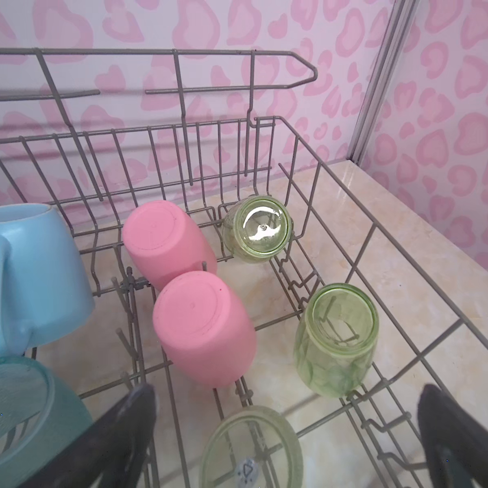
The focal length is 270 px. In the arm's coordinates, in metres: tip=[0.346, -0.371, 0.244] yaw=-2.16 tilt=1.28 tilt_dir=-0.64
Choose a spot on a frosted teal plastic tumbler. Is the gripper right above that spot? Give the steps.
Frosted teal plastic tumbler: at (2, 417)
Where the gripper would land: (257, 460)
Error right in the picture ≈ -0.142 m
Error up in the picture ≈ 0.017 m
Picture right, in the arm's axes = (cos(yaw), sin(yaw)) = (cos(-2.16), sin(-2.16)) = (-0.556, -0.831)
Picture up, in the arm's axes = (-sin(yaw), cos(yaw)) = (0.831, -0.556)
Move = error right × picture right + error up × picture up = -0.142 × (-0.556, -0.831) + 0.017 × (0.831, -0.556) = (0.093, 0.109) m
New position = tip + move = (0.346, -0.371) + (0.093, 0.109) = (0.439, -0.262) m
Length of the move = √(0.093² + 0.109²) = 0.143 m
Lined up (within 0.02 m)? 0.143 ≥ 0.02, so no
